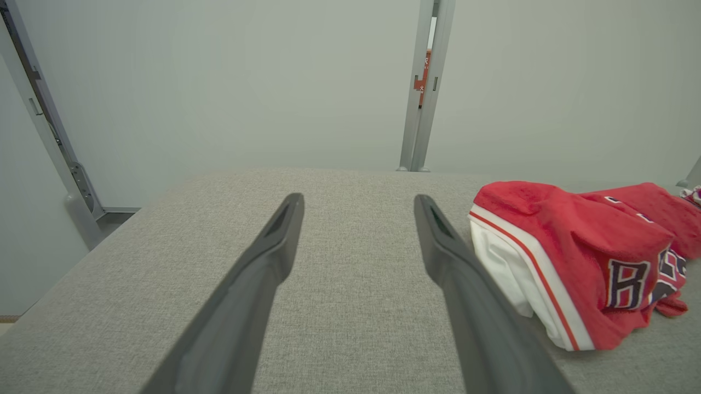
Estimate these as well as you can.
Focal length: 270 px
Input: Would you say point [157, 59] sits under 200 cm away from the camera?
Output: Yes
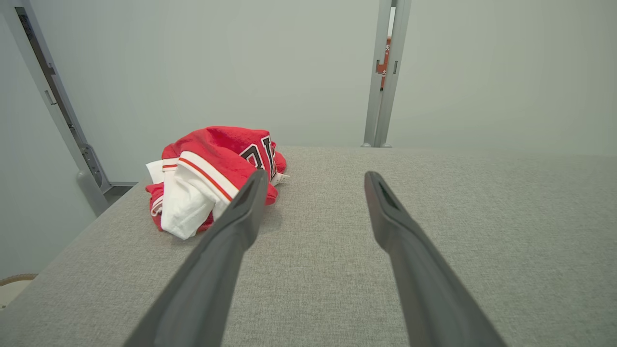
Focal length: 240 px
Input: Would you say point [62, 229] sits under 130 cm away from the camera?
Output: Yes
